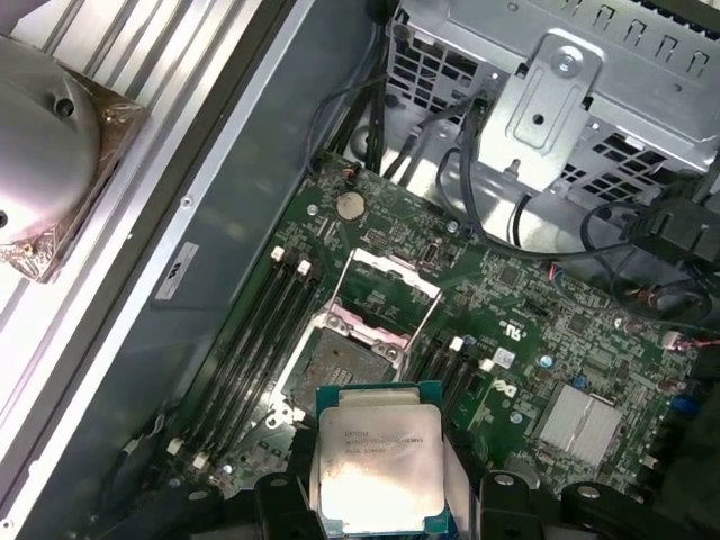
The actual distance between the cpu at pixel (381, 471) and the spot at (287, 282) is close to 18.3 centimetres.
The distance from the camera to the spot at (70, 188) exceeds that to the spot at (360, 507) by 17.3 centimetres.
The cpu at pixel (381, 471) has a depth from the camera of 15.3 centimetres.
Of the two, the spot at (674, 152) and the spot at (287, 282), the one nearest the camera is the spot at (674, 152).
The real-world distance between the spot at (465, 109) and the spot at (393, 209) is approximately 8.2 centimetres.
The scene depth at the spot at (465, 109) is 29.8 centimetres.
As far as I can tell, the spot at (411, 207) is 32.1 centimetres from the camera.
The depth of the spot at (393, 209) is 32.1 centimetres.
